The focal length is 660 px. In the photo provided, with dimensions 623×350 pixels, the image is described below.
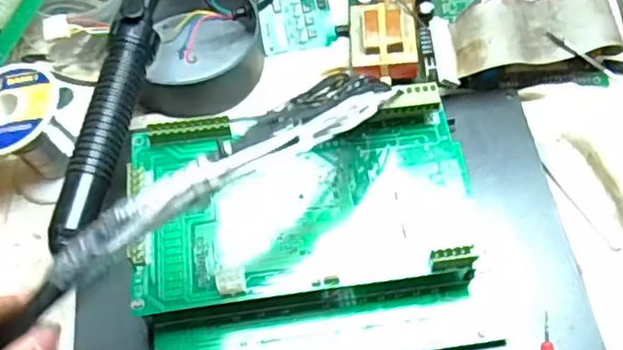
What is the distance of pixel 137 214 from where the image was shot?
1.027 ft

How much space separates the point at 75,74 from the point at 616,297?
0.408 m

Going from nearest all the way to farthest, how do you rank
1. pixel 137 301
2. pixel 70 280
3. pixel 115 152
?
1. pixel 70 280
2. pixel 137 301
3. pixel 115 152

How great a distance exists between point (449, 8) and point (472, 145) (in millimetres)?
131

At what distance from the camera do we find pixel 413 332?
0.380 metres

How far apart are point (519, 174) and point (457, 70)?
0.083 metres

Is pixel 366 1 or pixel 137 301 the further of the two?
pixel 366 1

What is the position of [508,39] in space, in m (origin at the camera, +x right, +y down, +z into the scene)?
(0.136, -0.093, 0.451)

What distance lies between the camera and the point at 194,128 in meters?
0.417

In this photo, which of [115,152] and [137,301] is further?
[115,152]

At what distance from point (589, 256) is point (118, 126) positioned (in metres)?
0.307

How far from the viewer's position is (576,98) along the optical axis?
1.507 feet

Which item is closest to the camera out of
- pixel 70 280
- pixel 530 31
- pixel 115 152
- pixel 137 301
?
pixel 70 280

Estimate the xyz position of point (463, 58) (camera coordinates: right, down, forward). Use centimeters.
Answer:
(10.5, -8.1, 45.4)

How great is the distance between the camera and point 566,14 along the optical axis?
464 millimetres

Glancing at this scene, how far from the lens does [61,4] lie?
1.731ft

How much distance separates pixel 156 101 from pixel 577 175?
0.971ft

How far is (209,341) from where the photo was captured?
1.258 feet

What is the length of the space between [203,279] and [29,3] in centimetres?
24.4

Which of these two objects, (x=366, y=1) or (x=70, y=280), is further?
(x=366, y=1)

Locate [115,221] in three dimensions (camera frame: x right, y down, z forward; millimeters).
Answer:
(-90, 22, 313)

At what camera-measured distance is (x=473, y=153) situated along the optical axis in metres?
0.446

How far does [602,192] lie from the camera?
0.423 meters
